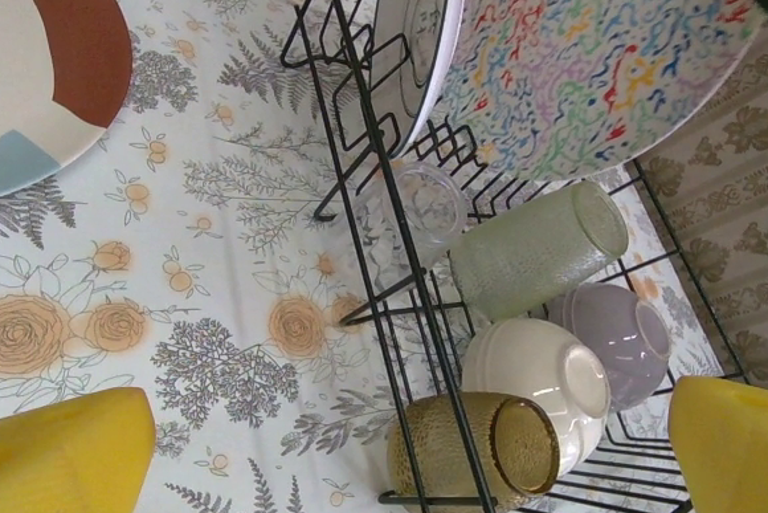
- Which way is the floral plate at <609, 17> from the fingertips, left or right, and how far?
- 0.129 metres right.
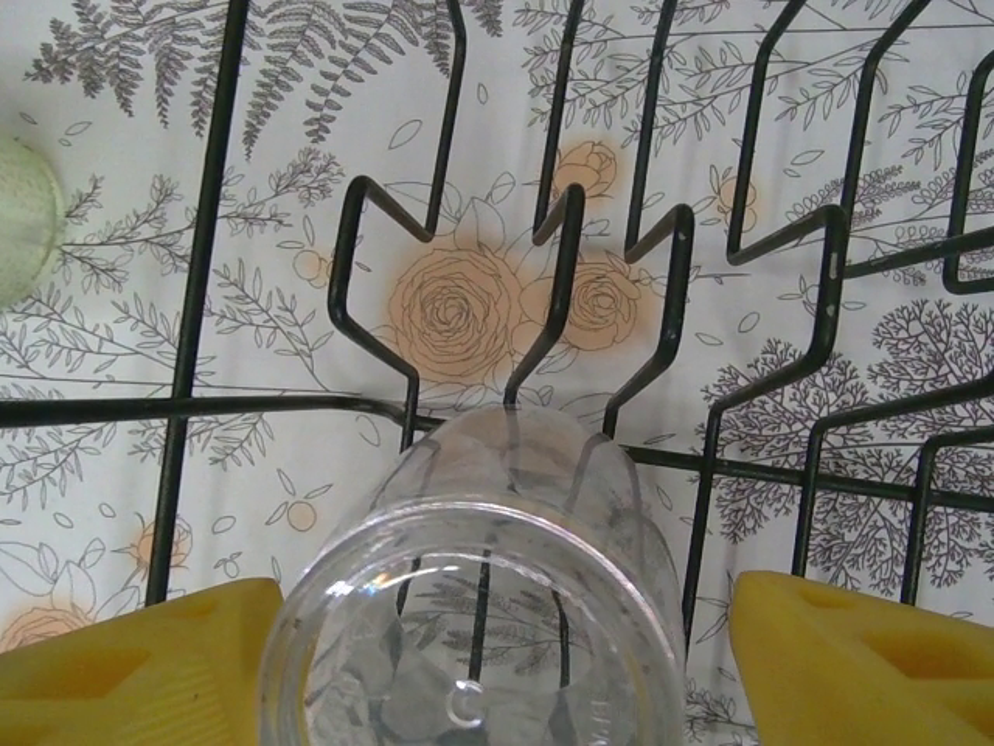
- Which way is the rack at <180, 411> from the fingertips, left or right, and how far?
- 0.065 metres left.
